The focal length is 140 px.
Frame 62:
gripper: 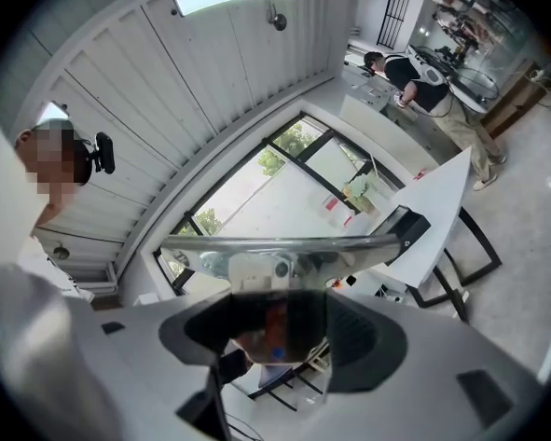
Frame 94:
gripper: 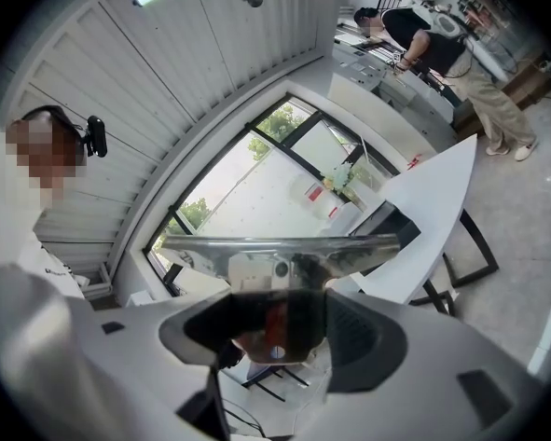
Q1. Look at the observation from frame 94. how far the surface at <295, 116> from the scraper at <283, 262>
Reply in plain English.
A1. About 8.5 feet.

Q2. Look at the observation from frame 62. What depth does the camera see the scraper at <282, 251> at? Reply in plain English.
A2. I'd estimate 0.3 feet.

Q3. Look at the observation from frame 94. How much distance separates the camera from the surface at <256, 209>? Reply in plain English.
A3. It's 5.9 feet away.

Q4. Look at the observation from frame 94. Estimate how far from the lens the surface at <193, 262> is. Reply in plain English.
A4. Close to 0.3 feet.

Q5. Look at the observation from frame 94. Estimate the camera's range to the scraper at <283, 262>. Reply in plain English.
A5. Maybe 0.3 feet.

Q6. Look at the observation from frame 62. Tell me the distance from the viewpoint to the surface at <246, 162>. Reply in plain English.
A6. Depth: 6.9 feet.

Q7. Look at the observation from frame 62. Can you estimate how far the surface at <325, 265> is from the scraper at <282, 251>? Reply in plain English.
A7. About 0.1 feet, straight-line.

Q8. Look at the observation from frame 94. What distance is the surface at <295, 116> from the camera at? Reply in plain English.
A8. The surface at <295, 116> sits about 6.5 feet away.

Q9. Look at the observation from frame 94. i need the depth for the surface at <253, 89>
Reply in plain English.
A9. Looks like 5.1 feet.

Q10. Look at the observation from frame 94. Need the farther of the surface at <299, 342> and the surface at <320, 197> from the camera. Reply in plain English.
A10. I think the surface at <320, 197>.

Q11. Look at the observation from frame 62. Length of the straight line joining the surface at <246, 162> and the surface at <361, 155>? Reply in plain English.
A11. About 6.1 feet, straight-line.

